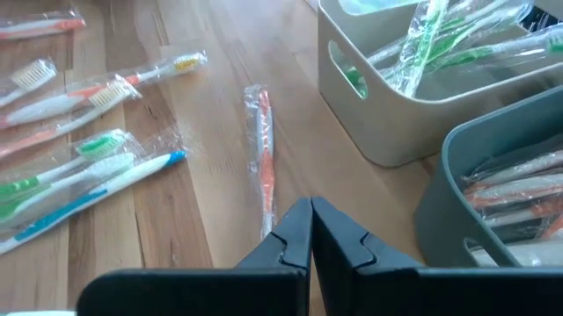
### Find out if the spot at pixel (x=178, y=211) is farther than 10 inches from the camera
Nope.

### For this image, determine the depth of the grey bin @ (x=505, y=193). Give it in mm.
183 millimeters.

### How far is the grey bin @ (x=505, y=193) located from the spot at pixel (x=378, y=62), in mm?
148 millimeters.

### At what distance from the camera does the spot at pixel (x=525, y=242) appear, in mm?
161 millimeters.

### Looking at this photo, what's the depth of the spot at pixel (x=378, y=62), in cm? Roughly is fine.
26 centimeters.

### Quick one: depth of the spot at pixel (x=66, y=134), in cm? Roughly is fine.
24 centimeters.

